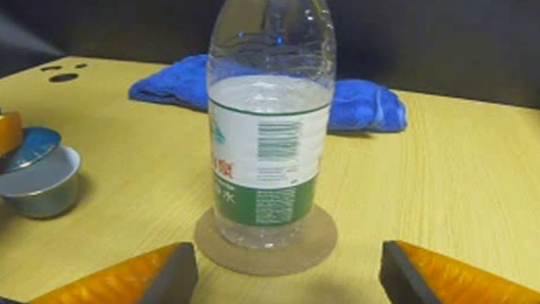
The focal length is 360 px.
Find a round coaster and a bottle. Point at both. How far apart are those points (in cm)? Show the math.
Round coaster: at (282, 261), depth ≈ 21.2 cm
Bottle: at (272, 47), depth ≈ 15.5 cm
Difference in the image plane ≈ 13.5 cm
Depth difference = 21.2 − 15.5 = 5.7 cm
Straight-line distance = √(difference in the image plane² + depth difference²) = √(13.5² + 5.7²) = 14.7 cm
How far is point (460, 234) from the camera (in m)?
0.237
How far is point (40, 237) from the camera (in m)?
0.205
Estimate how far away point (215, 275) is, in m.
0.200
